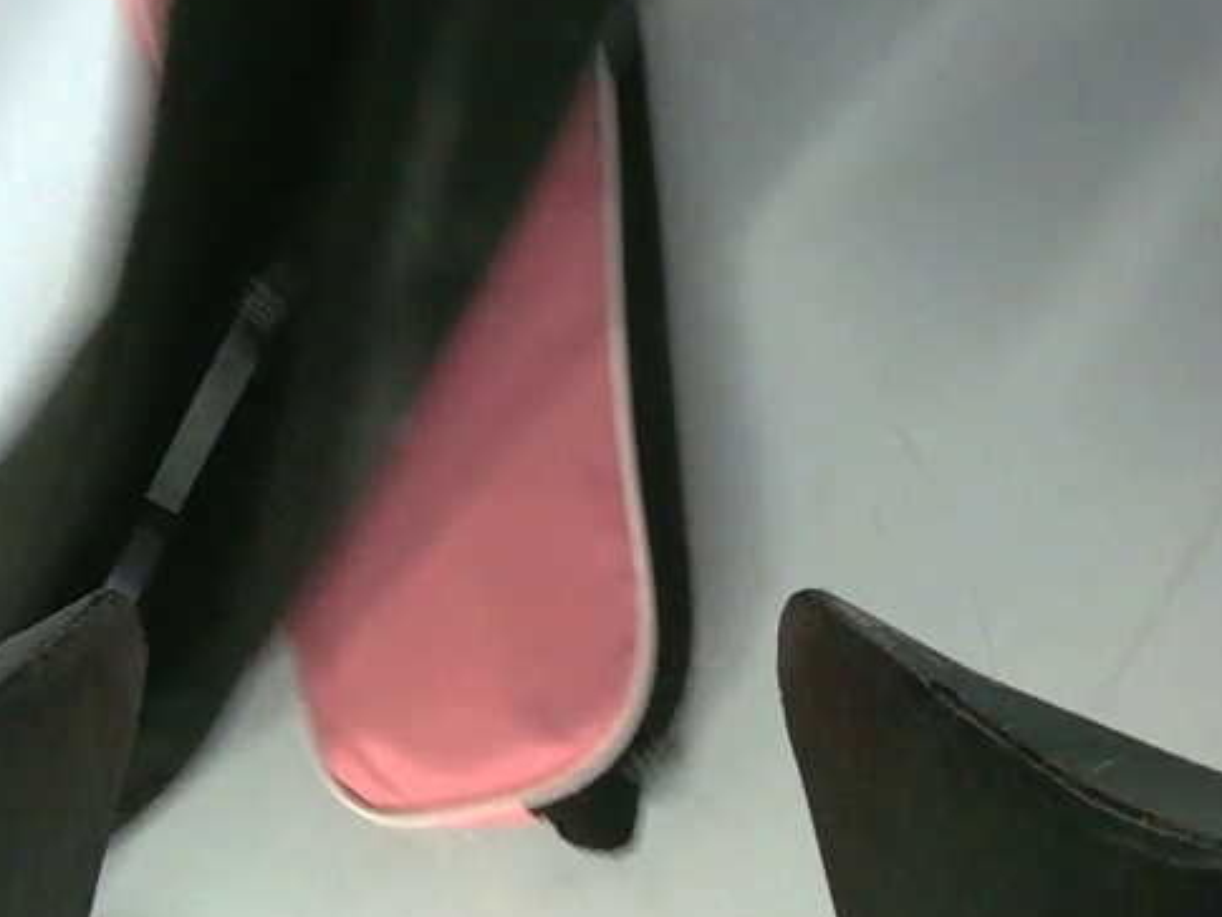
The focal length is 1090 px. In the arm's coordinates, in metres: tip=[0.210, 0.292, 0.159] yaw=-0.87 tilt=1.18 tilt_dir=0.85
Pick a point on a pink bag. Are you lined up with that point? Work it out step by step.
Pink bag: pixel (493, 612)
Where the gripper would land if lowered vertically: (625, 684)
Error right in the image ≈ -0.031 m
Error up in the image ≈ 0.018 m
Image right, in the arm's axes = (cos(yaw), sin(yaw)) = (cos(-0.87), sin(-0.87)) = (0.645, -0.764)
Image up, in the arm's axes = (-sin(yaw), cos(yaw)) = (0.764, 0.645)
Move = error right · image right + error up · image up = -0.031 · (0.645, -0.764) + 0.018 · (0.764, 0.645) = (-0.006, 0.035) m
New position = tip + move = (0.210, 0.292) + (-0.006, 0.035) = (0.204, 0.327) m
Distance to move = √((-0.006)² + 0.035²) = 0.036 m
Lined up (within 0.02 m)? 0.036 ≥ 0.02, so no
